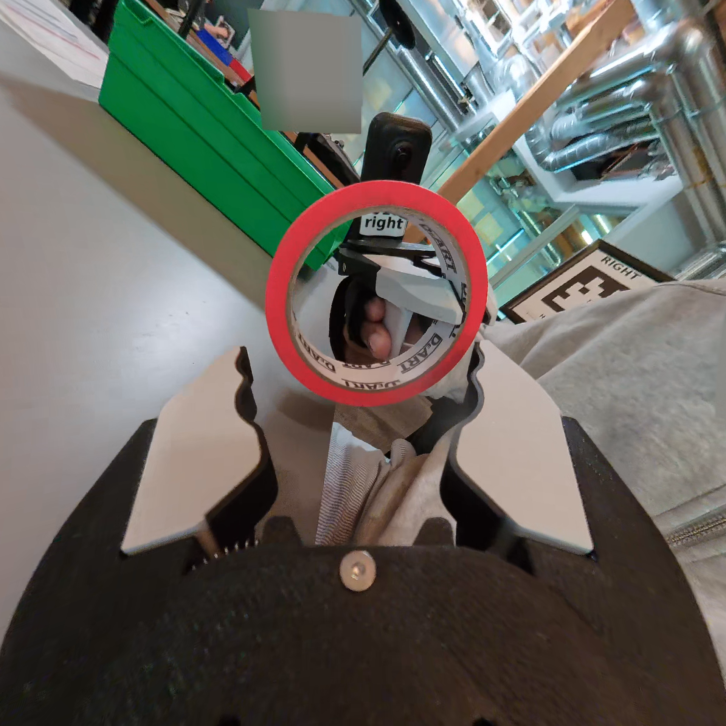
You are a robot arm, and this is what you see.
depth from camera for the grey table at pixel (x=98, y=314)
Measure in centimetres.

Its depth is about 15.7 cm.

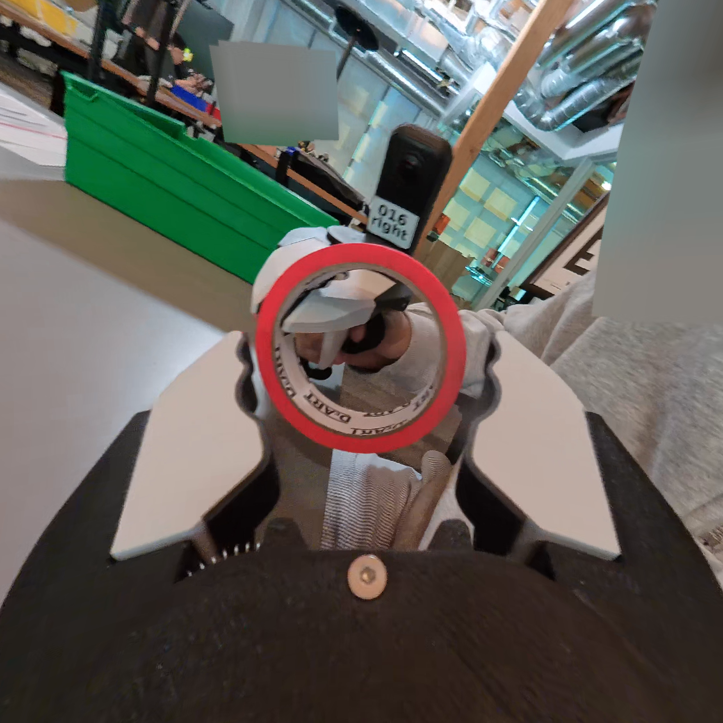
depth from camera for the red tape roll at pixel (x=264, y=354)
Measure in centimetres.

Its depth is about 15.3 cm.

